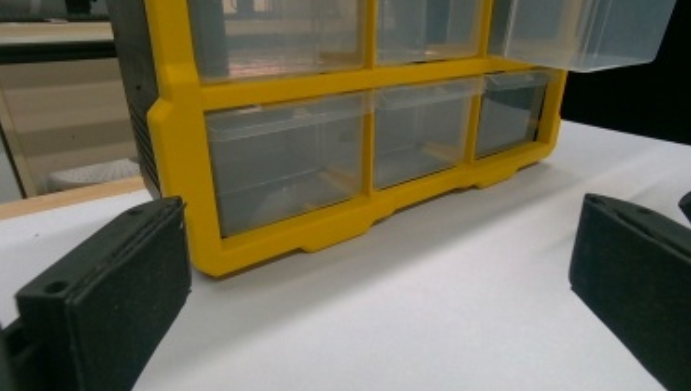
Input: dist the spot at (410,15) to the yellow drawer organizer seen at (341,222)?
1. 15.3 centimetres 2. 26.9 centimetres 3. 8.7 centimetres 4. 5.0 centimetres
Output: 1
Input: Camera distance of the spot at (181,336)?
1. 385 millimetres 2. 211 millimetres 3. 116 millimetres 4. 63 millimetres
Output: 2
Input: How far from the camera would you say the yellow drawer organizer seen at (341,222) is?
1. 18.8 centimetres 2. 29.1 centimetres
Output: 2
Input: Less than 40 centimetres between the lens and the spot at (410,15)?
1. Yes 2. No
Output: 1
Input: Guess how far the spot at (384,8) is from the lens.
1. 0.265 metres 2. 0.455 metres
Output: 1
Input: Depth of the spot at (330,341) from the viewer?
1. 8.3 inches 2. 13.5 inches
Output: 1
